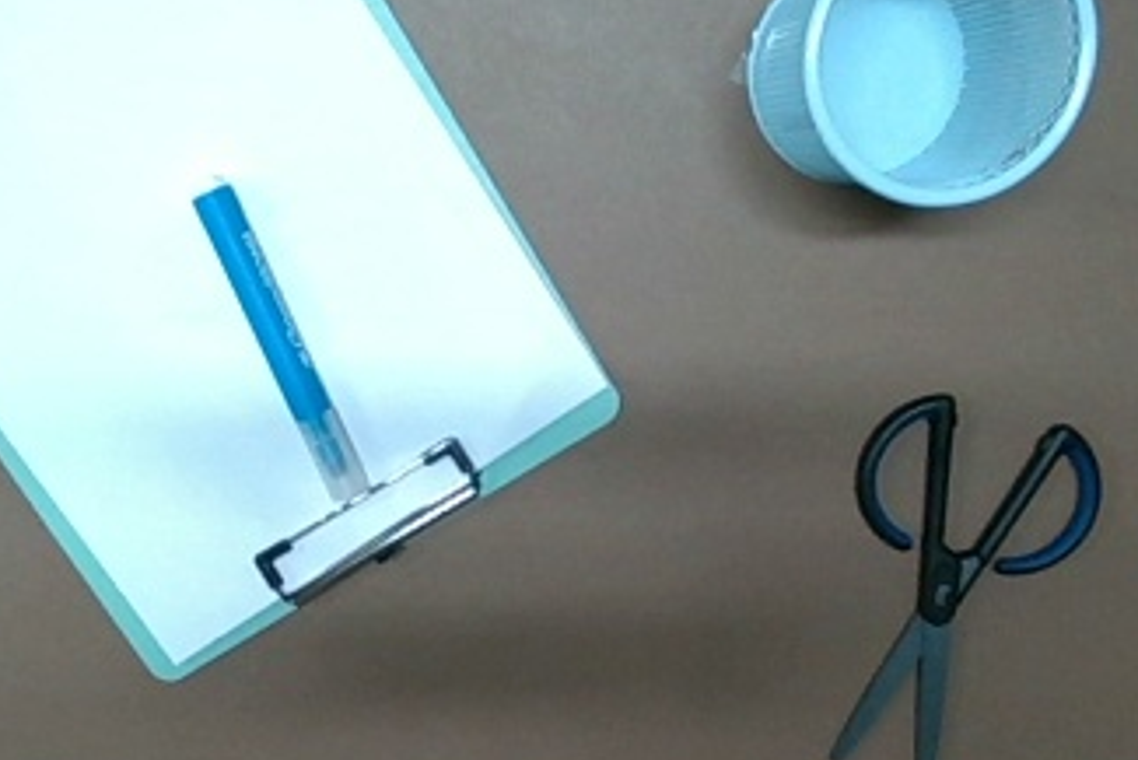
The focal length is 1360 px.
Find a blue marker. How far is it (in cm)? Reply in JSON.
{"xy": [222, 211], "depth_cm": 50.1}
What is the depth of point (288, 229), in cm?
51.7
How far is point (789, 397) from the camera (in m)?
0.534
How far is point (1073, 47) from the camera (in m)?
0.415
